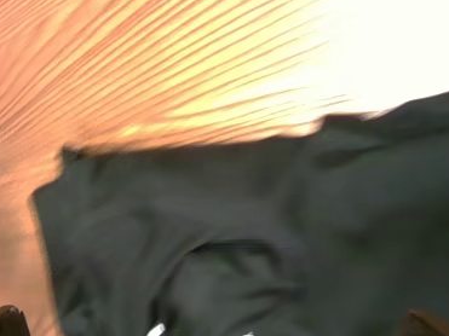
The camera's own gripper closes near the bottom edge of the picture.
Operator: Is the black fabric near (278, 238) inside 20 centimeters of the manipulator's finger tips?
Robot: Yep
